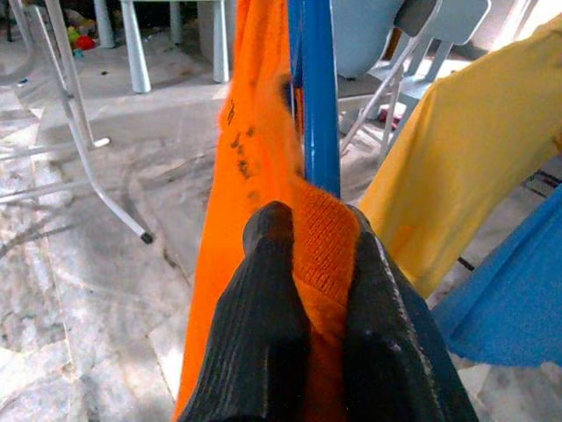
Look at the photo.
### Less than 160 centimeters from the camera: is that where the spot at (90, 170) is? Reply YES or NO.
YES

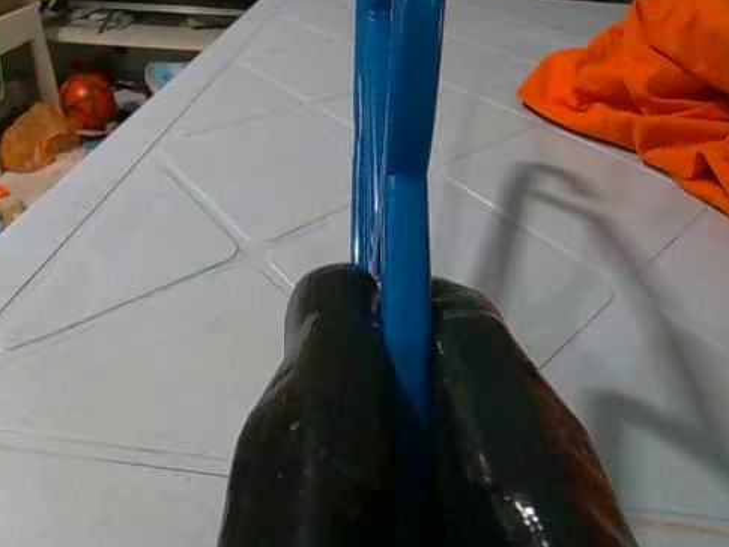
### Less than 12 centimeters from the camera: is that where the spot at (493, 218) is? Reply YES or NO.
NO

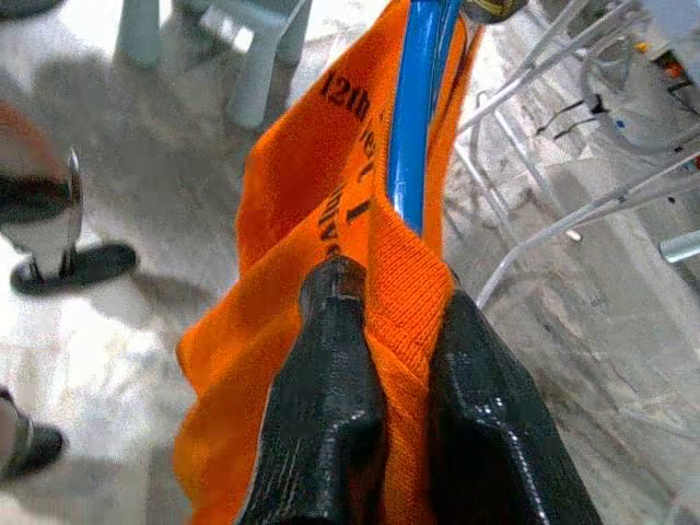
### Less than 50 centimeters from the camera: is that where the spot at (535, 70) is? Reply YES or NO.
NO

